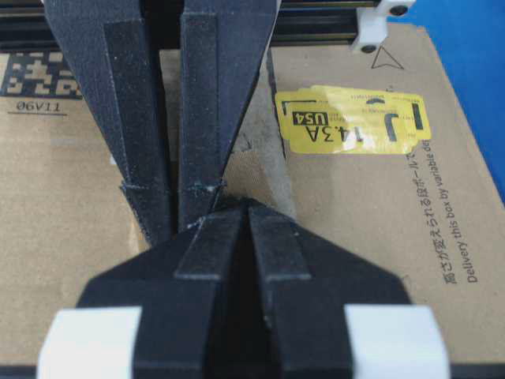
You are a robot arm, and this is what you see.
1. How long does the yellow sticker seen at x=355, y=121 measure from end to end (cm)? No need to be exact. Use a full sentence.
Taking its longest dimension, the yellow sticker seen at x=355, y=121 measures about 6 cm.
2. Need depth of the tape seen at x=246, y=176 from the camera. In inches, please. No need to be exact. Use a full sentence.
Measured from the camera, the tape seen at x=246, y=176 is 7 in away.
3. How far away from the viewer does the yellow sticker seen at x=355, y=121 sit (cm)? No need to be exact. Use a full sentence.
From the viewpoint of this photo, the yellow sticker seen at x=355, y=121 is 20 cm away.
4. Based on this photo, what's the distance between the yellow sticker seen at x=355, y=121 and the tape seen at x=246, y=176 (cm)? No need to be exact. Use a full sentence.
The yellow sticker seen at x=355, y=121 and the tape seen at x=246, y=176 sit about 5 cm from each other.
